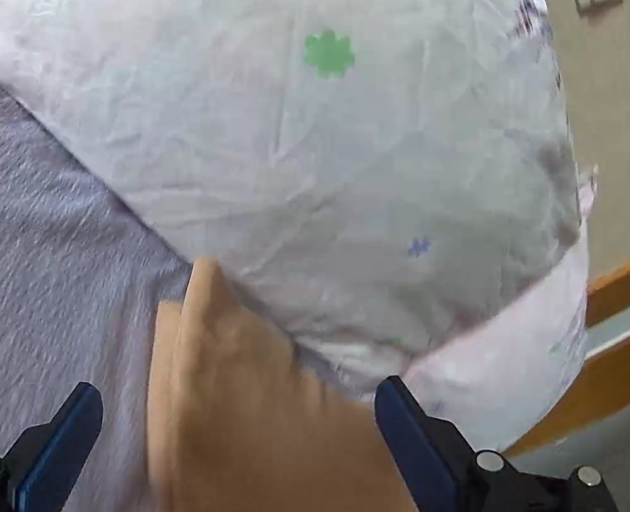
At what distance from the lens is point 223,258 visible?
0.230m

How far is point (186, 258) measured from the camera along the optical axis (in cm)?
22.0

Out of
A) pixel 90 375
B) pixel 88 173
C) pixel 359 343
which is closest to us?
pixel 90 375

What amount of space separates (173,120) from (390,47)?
115 millimetres

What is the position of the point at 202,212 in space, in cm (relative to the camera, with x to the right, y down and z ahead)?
(-6.1, -2.4, 20.6)

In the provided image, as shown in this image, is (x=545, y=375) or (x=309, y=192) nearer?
(x=309, y=192)

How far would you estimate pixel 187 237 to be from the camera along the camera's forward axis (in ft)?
0.697

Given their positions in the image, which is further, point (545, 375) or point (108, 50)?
point (545, 375)

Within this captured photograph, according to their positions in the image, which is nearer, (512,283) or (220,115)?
(220,115)

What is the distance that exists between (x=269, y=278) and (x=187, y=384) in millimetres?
97

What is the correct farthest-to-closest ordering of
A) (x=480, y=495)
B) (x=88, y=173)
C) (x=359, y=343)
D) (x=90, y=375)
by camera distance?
1. (x=359, y=343)
2. (x=88, y=173)
3. (x=90, y=375)
4. (x=480, y=495)

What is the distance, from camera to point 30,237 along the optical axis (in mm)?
131

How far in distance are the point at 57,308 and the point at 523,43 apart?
0.297 meters

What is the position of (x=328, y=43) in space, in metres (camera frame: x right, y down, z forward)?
(0.010, -0.101, 0.168)

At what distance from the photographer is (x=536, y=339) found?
17.73 inches

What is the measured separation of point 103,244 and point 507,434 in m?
0.668

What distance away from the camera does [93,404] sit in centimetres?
9.4

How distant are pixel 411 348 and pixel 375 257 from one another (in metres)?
0.171

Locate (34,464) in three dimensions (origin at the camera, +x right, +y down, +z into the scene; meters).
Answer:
(-0.059, 0.046, 0.059)

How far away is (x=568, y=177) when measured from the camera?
27.8 centimetres

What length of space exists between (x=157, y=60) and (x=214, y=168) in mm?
63

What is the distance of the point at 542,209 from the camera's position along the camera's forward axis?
0.283 m

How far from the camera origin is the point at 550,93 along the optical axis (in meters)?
0.220
